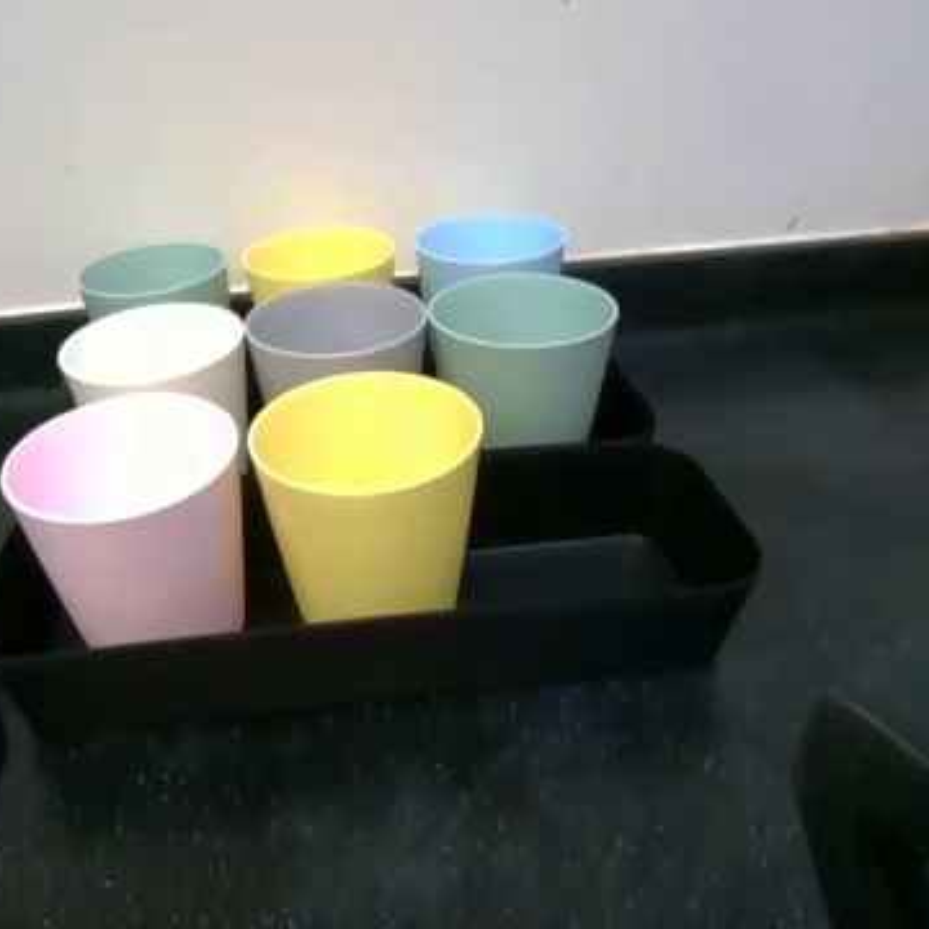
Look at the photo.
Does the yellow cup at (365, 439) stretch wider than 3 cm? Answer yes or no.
Yes
